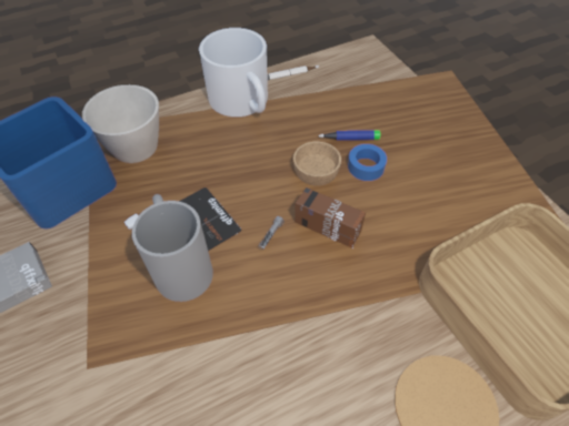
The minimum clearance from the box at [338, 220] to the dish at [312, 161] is 1.4 inches.
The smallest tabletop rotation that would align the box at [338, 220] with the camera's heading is 61°.
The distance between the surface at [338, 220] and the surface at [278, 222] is 3.0 inches.
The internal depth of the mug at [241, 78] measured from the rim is 3.2 inches.
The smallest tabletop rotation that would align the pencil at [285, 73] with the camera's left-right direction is 19°.
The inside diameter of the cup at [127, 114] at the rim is 3.5 inches.
